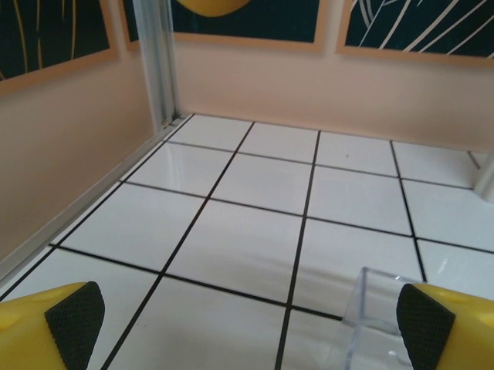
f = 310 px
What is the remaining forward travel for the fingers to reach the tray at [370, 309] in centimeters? 8.5 cm
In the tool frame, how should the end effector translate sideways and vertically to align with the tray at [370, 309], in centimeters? 8.7 cm to the right; 10.1 cm down
